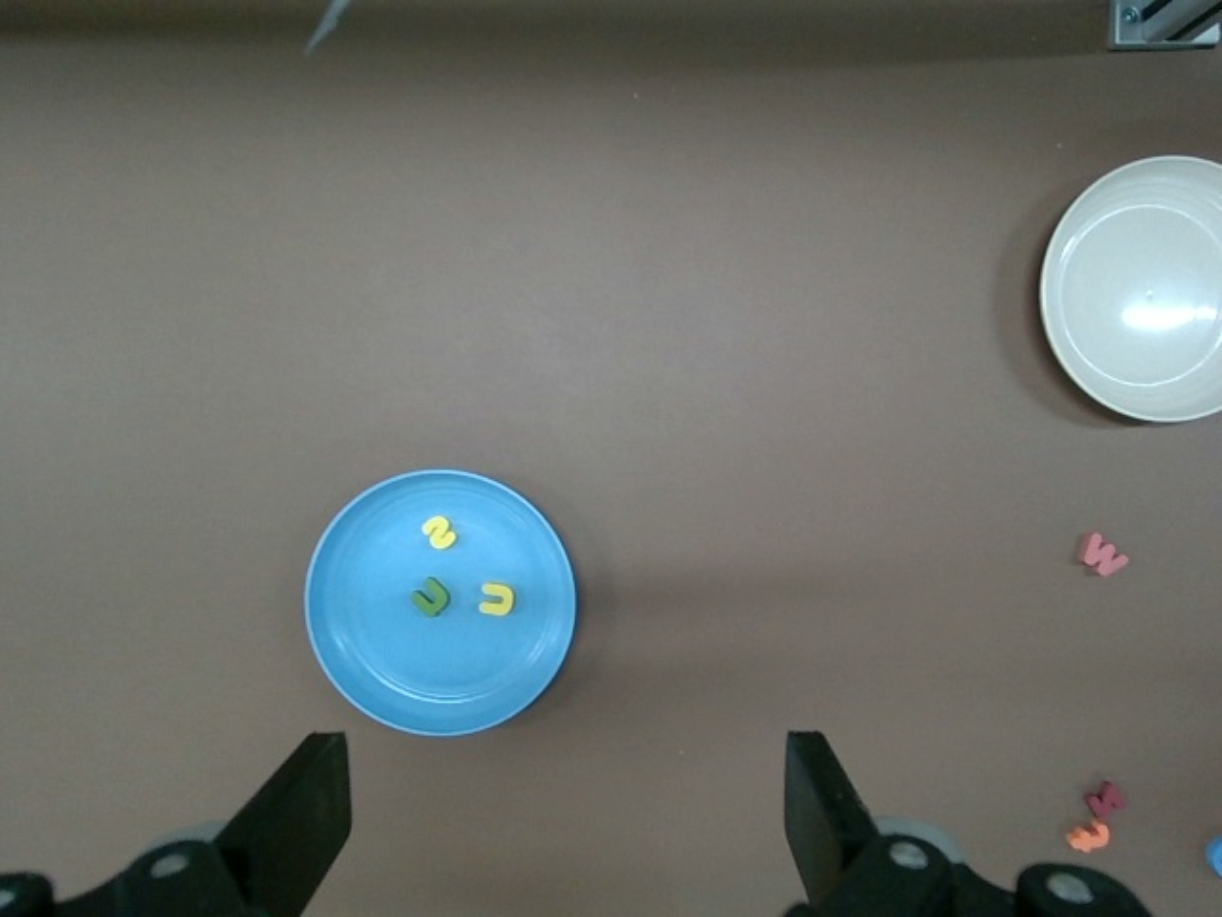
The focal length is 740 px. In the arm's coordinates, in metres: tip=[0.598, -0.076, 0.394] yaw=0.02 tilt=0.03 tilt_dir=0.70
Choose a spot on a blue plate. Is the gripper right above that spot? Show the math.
Blue plate: pixel (451, 669)
Spot straight below the gripper: (591, 512)
Gap right in the image: about -0.108 m
Gap up in the image: about -0.117 m
Image right, in the arm's axes = (cos(yaw), sin(yaw)) = (cos(0.02), sin(0.02)) = (1.000, 0.020)
Image up, in the arm's axes = (-sin(yaw), cos(yaw)) = (-0.020, 1.000)
Move = gap right * image right + gap up * image up = -0.108 * (1.000, 0.020) + (-0.117) * (-0.020, 1.000) = (-0.106, -0.119) m
Target = tip + move = (0.598, -0.076) + (-0.106, -0.119) = (0.492, -0.195) m
Distance to move = sqrt((-0.106)^2 + (-0.119)^2) = 0.159 m
Lined up (within 0.02 m)? 0.159 >= 0.02, so no
